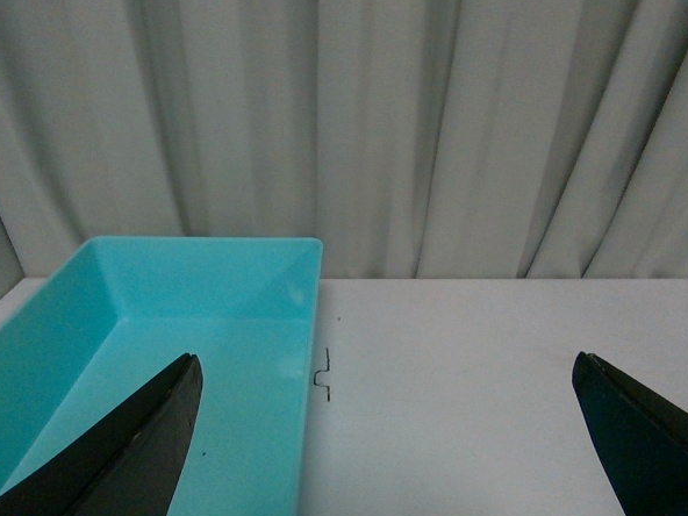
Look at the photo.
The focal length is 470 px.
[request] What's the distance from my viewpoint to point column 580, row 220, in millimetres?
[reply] About 555 millimetres.
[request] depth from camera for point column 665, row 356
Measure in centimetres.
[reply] About 49.4 centimetres.
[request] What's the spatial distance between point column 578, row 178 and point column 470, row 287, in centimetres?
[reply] About 17.9 centimetres.
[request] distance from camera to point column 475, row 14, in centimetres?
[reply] About 42.1 centimetres.
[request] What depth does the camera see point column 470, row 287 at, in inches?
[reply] About 23.5 inches.
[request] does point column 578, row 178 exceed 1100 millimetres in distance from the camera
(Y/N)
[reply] N.
